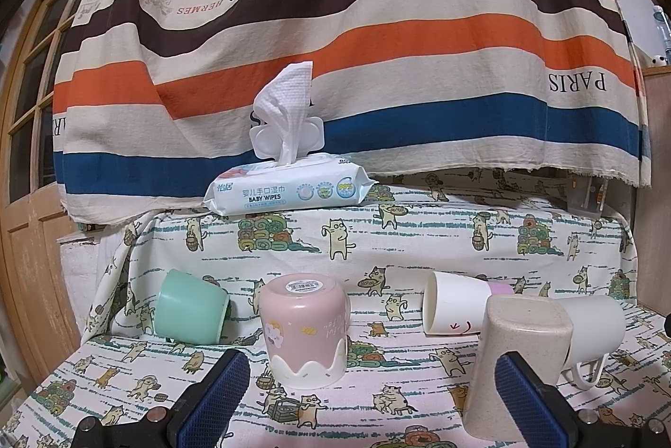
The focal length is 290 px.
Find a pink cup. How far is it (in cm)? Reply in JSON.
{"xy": [304, 311], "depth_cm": 23.5}
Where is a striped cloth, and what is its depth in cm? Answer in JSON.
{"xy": [446, 58], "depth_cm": 34.0}
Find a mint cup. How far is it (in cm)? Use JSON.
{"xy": [191, 307], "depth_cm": 30.2}
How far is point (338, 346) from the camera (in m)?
0.261
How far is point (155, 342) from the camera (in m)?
0.302
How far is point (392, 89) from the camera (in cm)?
36.7
